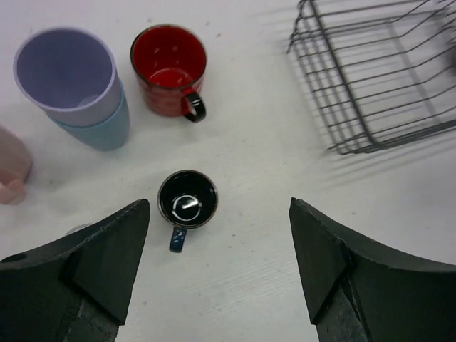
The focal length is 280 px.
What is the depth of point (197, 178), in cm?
31.3
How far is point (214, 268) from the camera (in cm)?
35.3
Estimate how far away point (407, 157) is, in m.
0.445
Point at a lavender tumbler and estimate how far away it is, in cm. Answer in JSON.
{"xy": [65, 71], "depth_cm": 27.4}
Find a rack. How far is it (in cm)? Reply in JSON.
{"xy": [375, 63], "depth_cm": 47.7}
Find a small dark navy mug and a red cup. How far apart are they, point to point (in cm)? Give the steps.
Small dark navy mug: at (187, 199), depth ≈ 36.3 cm
Red cup: at (168, 58), depth ≈ 37.6 cm
Gap across the image ≈ 19.2 cm
Depth gap = 37.6 - 36.3 = 1.3 cm
Straight-line distance = sqrt(gap across the image^2 + depth gap^2) = sqrt(19.2^2 + 1.3^2) = 19.2 cm
